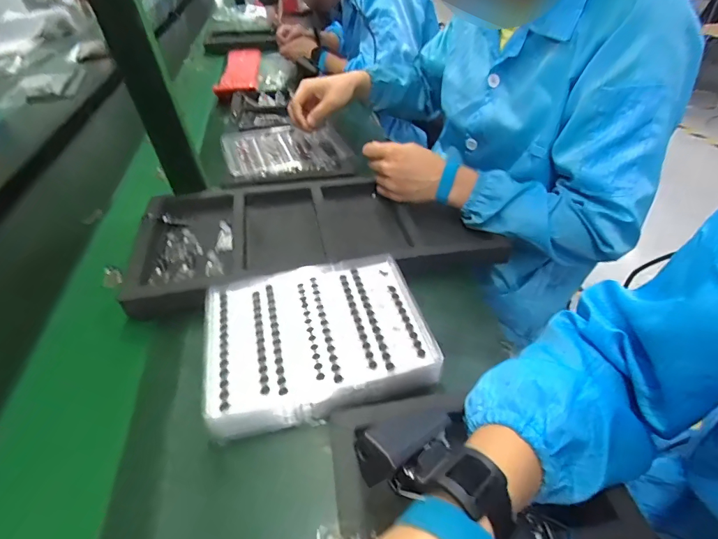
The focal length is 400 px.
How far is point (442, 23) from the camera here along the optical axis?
1293 mm

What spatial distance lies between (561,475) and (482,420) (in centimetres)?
6.1

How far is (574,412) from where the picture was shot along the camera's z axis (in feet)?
0.881

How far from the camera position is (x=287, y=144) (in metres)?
0.783

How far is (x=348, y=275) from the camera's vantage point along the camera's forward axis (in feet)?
1.577

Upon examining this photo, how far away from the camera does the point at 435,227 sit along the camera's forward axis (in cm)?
60.0

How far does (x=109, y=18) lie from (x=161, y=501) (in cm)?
52.1

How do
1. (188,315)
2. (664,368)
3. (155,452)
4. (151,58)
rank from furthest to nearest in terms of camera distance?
(151,58), (188,315), (155,452), (664,368)

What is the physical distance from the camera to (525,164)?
59.5 cm

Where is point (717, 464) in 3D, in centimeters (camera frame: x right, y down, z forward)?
(24.7, 13.5, 26.3)

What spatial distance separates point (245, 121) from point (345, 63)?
368 mm

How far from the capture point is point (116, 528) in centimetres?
31.8

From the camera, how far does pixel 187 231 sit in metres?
0.586

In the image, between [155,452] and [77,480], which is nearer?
[155,452]

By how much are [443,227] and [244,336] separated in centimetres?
34.1

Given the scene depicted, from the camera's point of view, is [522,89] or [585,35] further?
[522,89]

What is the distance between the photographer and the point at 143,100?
1.834ft

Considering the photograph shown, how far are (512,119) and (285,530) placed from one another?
1.989 feet

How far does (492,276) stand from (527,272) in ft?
0.211

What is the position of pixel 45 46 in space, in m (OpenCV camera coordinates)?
(-1.224, -0.875, 1.669)

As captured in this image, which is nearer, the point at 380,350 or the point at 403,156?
the point at 380,350

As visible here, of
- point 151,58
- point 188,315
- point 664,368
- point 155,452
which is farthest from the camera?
point 151,58

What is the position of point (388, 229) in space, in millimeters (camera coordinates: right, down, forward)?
(44, -59, 587)
